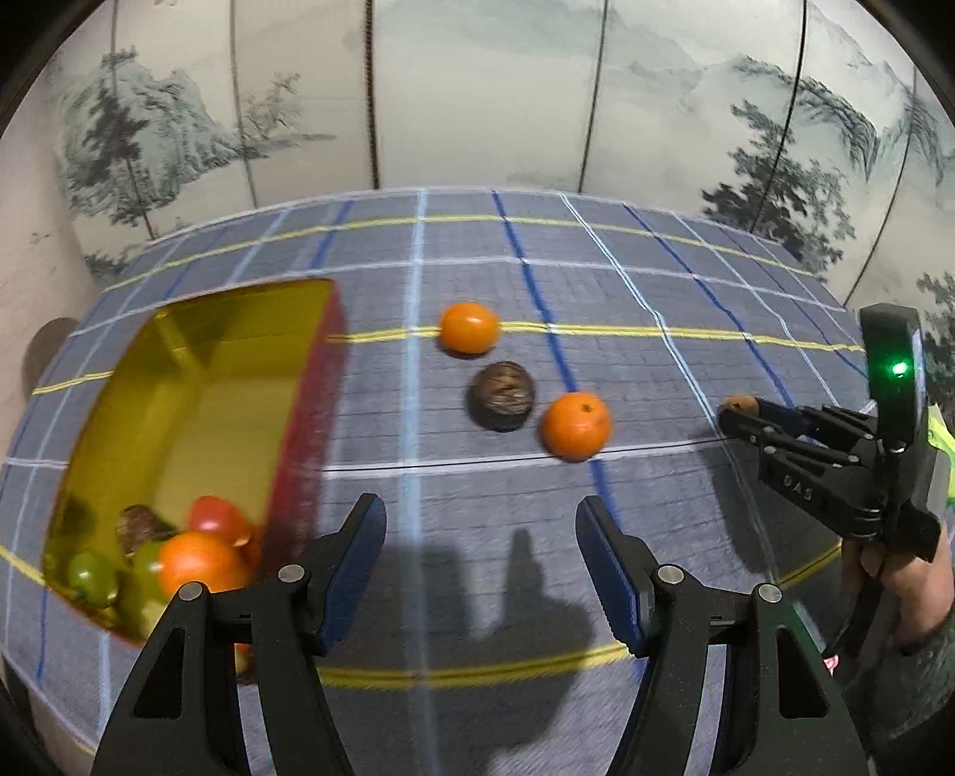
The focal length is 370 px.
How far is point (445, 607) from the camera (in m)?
0.148
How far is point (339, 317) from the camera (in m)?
0.222
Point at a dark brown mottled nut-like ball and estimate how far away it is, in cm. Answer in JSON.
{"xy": [502, 389], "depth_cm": 19.9}
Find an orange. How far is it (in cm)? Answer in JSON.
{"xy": [575, 424], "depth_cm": 18.4}
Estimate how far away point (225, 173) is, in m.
0.758
